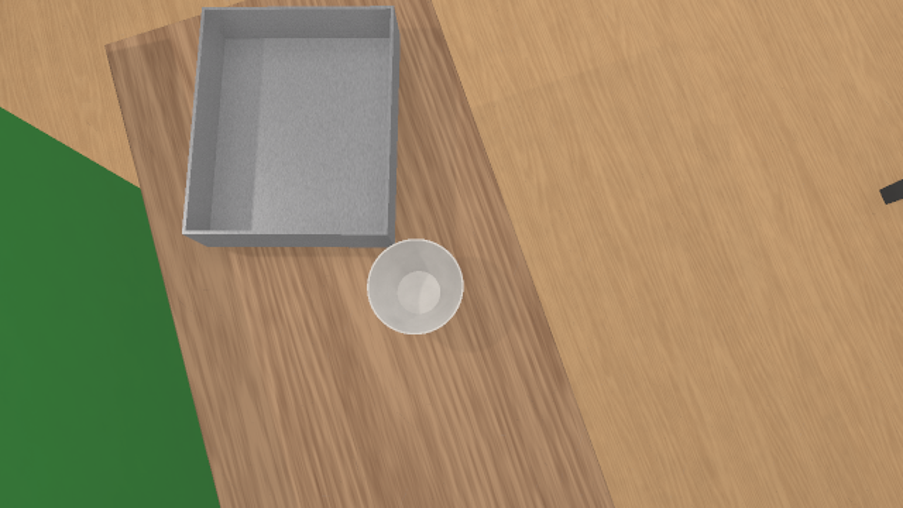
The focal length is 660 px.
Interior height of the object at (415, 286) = 66mm
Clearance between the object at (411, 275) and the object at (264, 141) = 12mm
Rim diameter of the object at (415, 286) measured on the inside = 131mm
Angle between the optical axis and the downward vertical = 11°
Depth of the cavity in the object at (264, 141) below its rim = 85mm
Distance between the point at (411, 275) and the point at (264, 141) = 317mm
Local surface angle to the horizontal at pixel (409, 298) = 0°
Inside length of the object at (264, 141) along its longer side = 340mm
